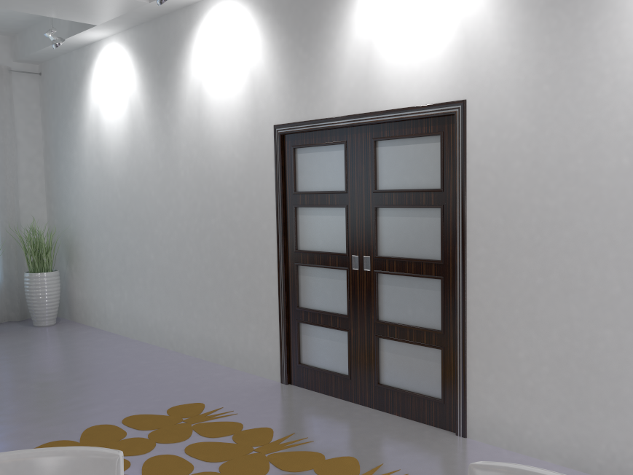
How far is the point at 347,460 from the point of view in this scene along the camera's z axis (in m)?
3.67

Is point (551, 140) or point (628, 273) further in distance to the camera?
point (551, 140)

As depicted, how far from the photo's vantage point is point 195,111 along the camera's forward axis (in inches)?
230

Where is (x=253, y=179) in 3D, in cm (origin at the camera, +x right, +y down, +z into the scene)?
(-52, -47, 531)

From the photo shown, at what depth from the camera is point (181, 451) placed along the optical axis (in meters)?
3.88

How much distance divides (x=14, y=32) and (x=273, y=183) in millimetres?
4715

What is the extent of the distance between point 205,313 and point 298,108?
2169 mm

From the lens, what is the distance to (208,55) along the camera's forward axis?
18.5 ft

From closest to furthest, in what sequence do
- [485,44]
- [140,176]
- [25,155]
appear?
[485,44]
[140,176]
[25,155]

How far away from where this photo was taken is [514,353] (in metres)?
3.67

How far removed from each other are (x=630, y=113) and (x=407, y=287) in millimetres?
1741

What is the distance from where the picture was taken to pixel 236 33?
5349 mm

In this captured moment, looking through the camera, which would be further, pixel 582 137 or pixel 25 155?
pixel 25 155

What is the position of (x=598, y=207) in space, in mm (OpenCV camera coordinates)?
(1446, -151, 3273)

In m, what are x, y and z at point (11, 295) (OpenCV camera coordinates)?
(-3.77, 0.72, 8.11)

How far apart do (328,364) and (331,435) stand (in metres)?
0.85

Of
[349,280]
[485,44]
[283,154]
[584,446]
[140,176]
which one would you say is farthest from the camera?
[140,176]

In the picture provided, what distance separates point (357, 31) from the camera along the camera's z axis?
4.39m

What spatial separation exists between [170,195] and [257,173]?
136 cm

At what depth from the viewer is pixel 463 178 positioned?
384 cm

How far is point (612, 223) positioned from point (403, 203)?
1.37 metres

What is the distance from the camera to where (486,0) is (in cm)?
367

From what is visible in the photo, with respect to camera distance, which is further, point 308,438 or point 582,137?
point 308,438
